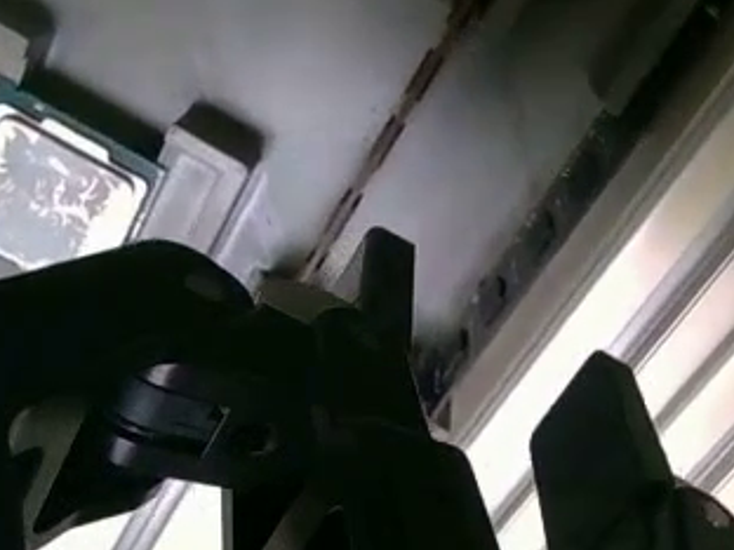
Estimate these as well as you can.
the depth at pixel column 285, row 541, in cm? Answer: about 9.9 cm
Between pixel column 605, row 541 and pixel column 469, row 102, which is at greater depth? Answer: pixel column 469, row 102
depth from camera for the square silver processor chip located at column 59, row 191
Give it in cm. Answer: about 19.9 cm
I need to know if pixel column 365, row 66 is closer than 10 cm to the camera. Answer: nope
is pixel column 241, row 292 more distant from the lens than pixel column 481, row 116 Answer: nope
depth from camera for pixel column 201, row 92
Give it in cm. Answer: about 19.9 cm
Give an estimate of the distance between pixel column 605, row 541 and pixel column 285, row 541. Give it in cm. Answer: about 4.7 cm
For the log: distance between pixel column 201, row 92 and the square silver processor chip located at column 59, row 191, in cm? Answer: about 3.5 cm
